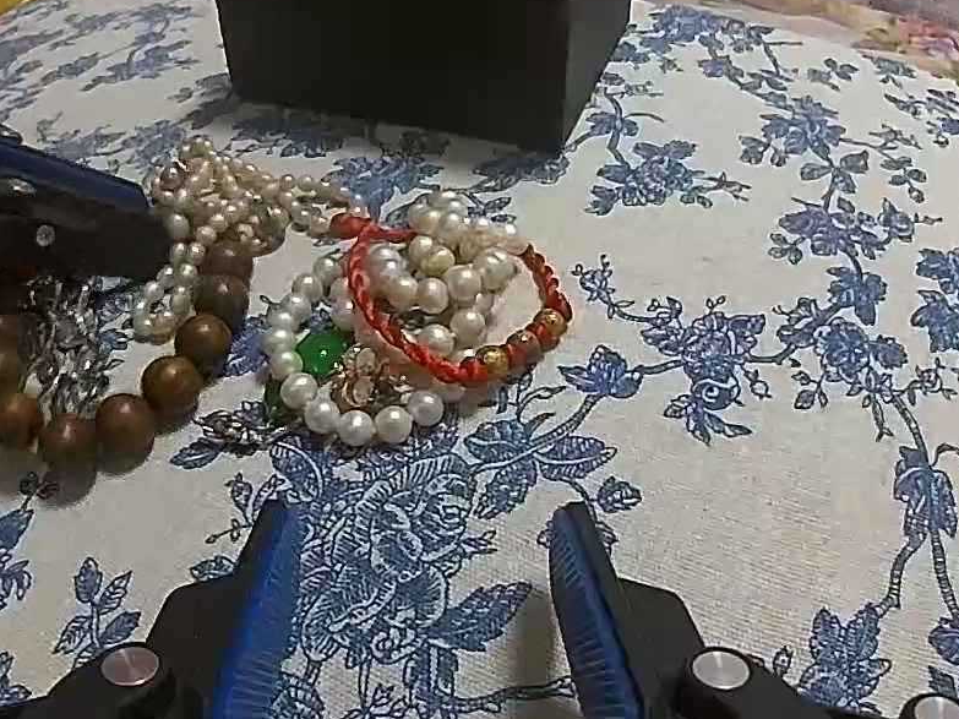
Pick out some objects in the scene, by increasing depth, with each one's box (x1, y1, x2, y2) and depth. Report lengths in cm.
red braided bracelet: [329, 213, 572, 387], 16.8 cm
white pearl bracelet: [261, 191, 523, 448], 17.3 cm

